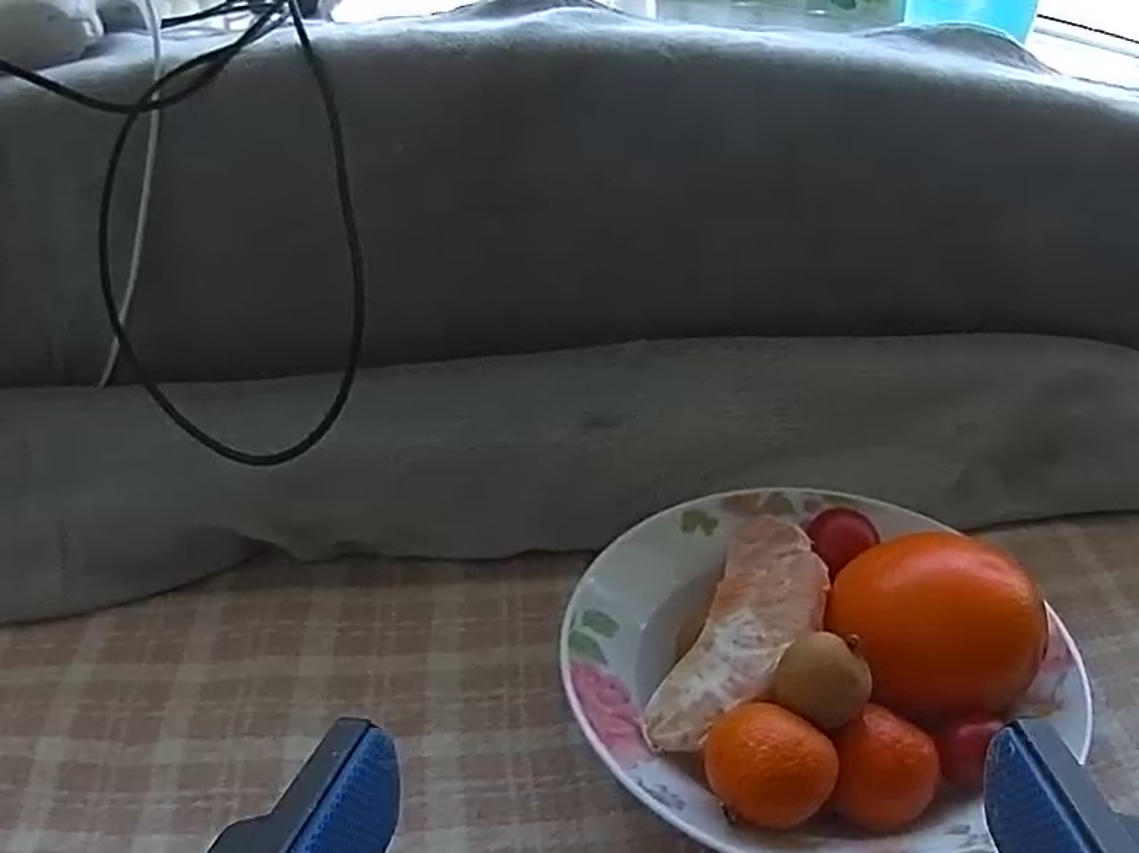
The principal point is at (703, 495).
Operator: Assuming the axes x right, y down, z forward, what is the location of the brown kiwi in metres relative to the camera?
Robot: (0.036, 0.053, 0.242)
